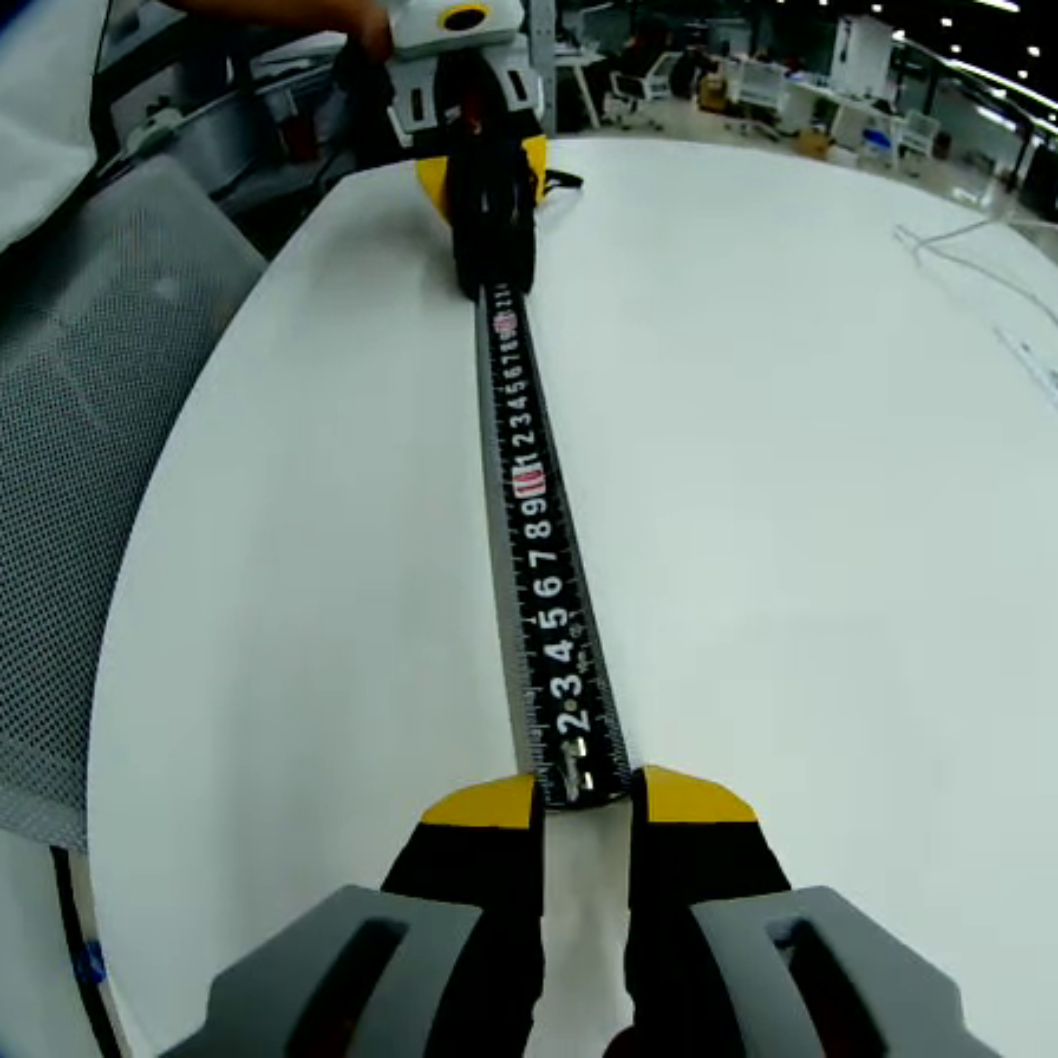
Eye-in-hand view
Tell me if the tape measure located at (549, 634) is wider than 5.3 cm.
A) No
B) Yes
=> A
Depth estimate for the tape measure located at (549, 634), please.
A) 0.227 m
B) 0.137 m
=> B
